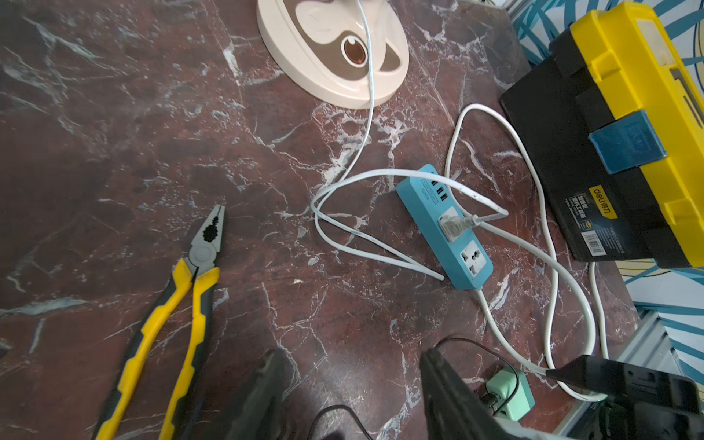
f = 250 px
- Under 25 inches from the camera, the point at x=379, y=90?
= Yes
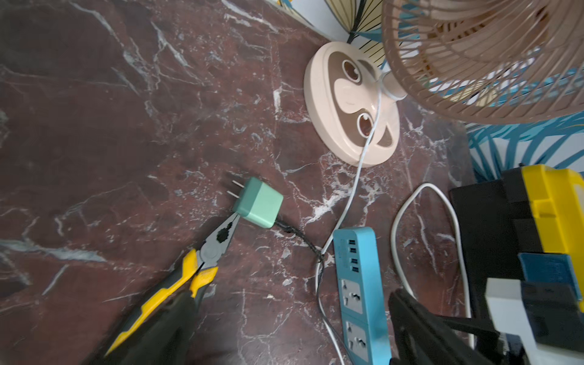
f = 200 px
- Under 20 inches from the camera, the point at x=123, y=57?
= Yes
